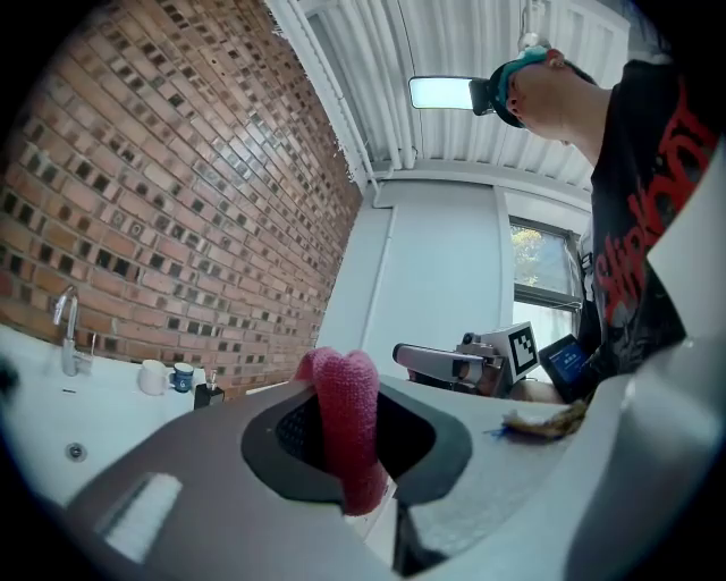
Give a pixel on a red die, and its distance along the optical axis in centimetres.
I can't see the red die here.
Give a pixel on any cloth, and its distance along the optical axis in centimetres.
(344, 422), 7.0 cm
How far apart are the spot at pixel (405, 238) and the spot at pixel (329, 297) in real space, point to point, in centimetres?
84.3 cm
